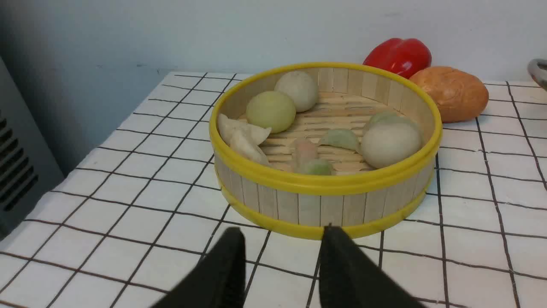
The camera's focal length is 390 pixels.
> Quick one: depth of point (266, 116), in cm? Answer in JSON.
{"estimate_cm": 39.0}
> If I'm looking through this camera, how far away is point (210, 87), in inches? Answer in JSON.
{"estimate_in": 22.0}
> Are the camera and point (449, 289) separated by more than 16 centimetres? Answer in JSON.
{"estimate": true}
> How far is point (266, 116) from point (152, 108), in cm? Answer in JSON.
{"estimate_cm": 20.2}
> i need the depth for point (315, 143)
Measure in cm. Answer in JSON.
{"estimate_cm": 39.8}
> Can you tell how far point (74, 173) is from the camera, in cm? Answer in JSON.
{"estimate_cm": 41.7}
